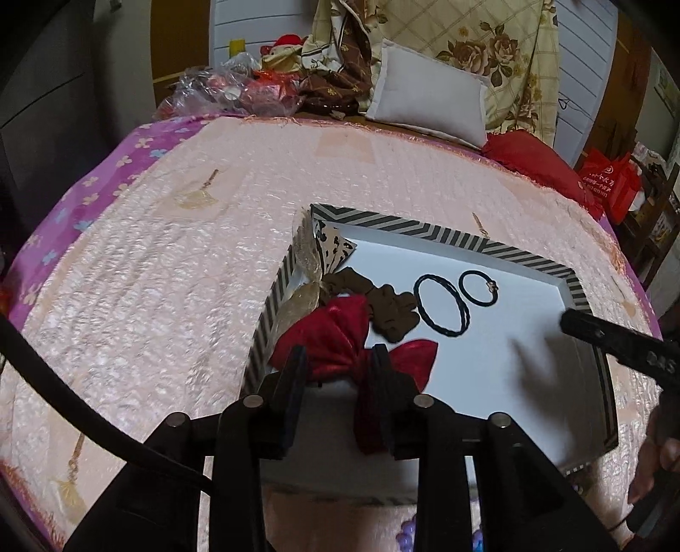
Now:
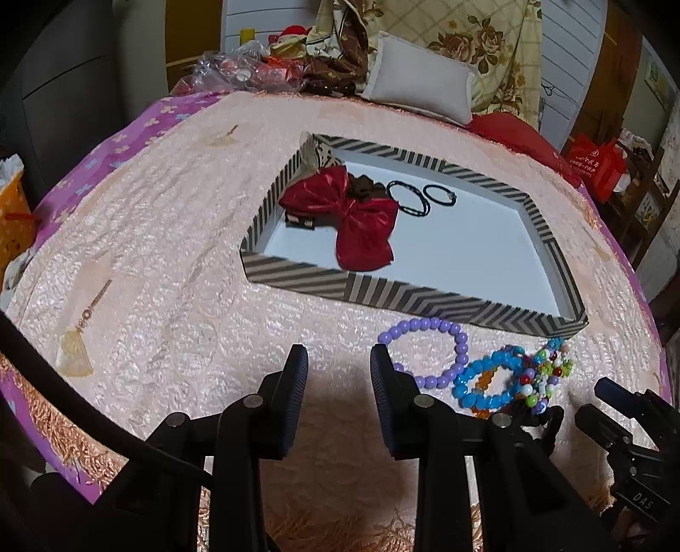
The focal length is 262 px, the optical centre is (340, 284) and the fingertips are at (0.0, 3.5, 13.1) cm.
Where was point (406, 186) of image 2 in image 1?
[439, 280]
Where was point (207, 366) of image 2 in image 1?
out of view
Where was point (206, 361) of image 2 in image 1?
out of view
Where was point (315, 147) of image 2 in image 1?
[315, 234]
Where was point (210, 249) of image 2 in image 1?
[191, 411]
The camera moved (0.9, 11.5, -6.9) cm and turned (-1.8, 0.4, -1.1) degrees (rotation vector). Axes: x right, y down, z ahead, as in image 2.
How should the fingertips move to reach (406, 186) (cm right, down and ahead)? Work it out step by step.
In image 1: (439, 280)
Lens distortion: too large to triangulate
Estimated depth ≈ 30.5 cm
Right of the camera ≈ 8.4 cm
Down from the camera ≈ -12.4 cm
From the fingertips = (right, down, depth) - fingertips = (8.4, -12.4, 30.5) - (0.0, 3.5, 13.1) = (8.4, -15.9, 17.4) cm
If I closed now, would that point be between the fingertips? no
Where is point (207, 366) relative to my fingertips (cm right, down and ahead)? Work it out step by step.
In image 1: out of view, so can't triangulate
Estimated depth ≈ 15.4 cm
Right of the camera ≈ -9.0 cm
Down from the camera ≈ 5.5 cm
From the fingertips = (right, down, depth) - fingertips = (-9.0, 5.5, 15.4) - (0.0, 3.5, 13.1) = (-9.0, 2.0, 2.3) cm
If I closed now, would that point be between the fingertips? no
